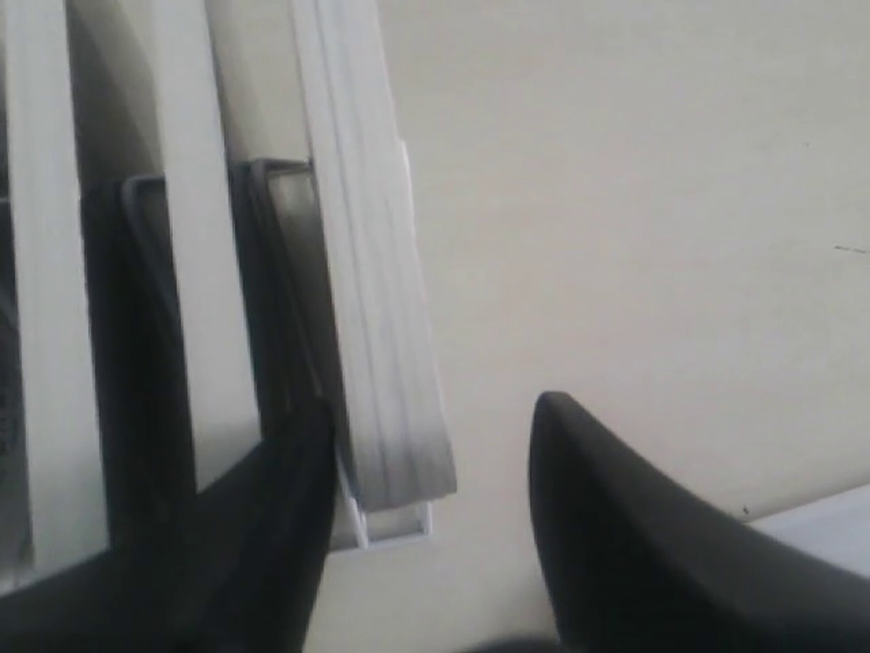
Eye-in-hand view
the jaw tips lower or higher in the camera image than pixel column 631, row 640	higher
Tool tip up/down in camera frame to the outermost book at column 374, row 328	up
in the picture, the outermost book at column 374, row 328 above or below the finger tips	above
